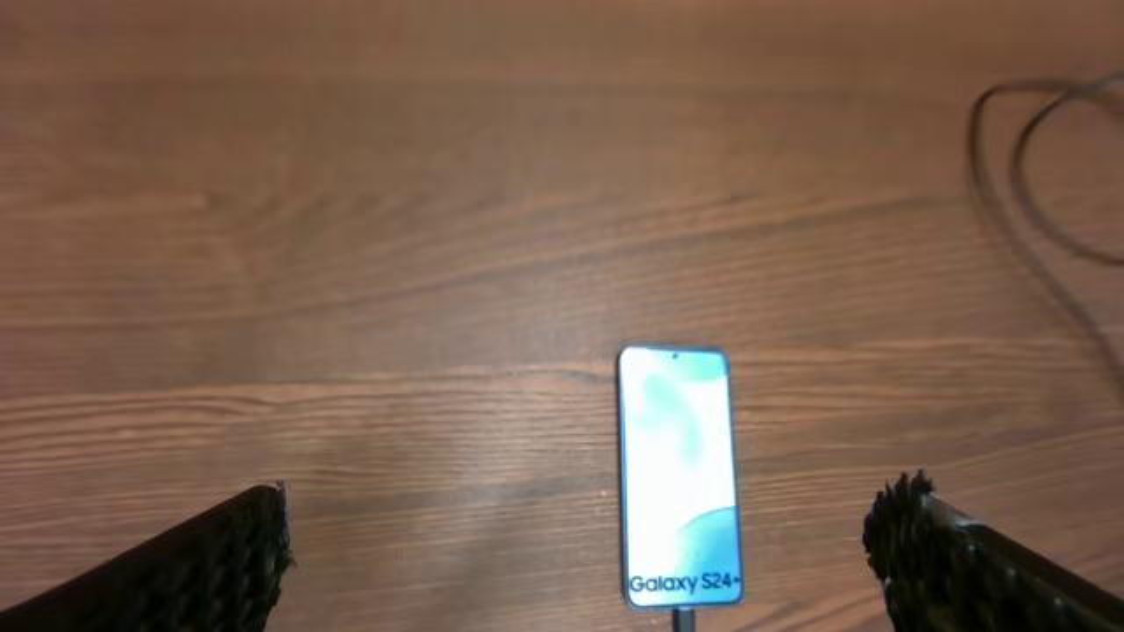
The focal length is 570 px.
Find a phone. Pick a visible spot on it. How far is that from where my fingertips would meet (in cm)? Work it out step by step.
Where the fingertips would meet: at (557, 519), depth ≈ 9.5 cm
Phone: at (680, 524), depth ≈ 35.4 cm
Ahead = object depth - fingertip depth = 35.4 - 9.5 = 25.9 cm
Right of the fingertips ≈ 7.4 cm
Down from the fingertips ≈ 9.5 cm
Straight-line distance = √(ahead² + right² + down²) = √(25.9² + 7.4² + 9.5²) = 28.6 cm
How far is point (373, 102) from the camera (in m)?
0.395
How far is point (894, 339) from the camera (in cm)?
42.6
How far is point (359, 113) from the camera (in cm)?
39.1
